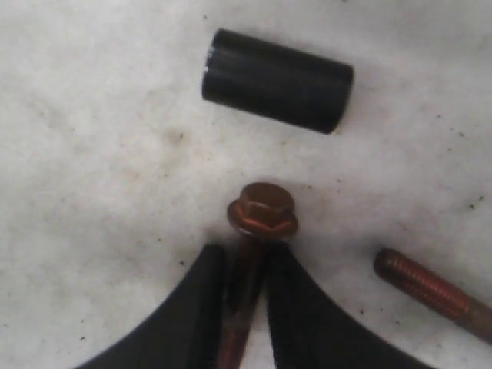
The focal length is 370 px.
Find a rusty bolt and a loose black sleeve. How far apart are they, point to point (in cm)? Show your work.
Rusty bolt: at (261, 210), depth ≈ 10.2 cm
Loose black sleeve: at (277, 79), depth ≈ 8.6 cm
Difference in the image plane ≈ 3.2 cm
Depth difference = 10.2 - 8.6 = 1.6 cm
Distance = √(difference in the image plane² + depth difference²) = √(3.2² + 1.6²) = 3.6 cm
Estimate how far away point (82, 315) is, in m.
0.132
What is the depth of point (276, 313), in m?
0.101
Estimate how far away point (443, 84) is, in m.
0.098
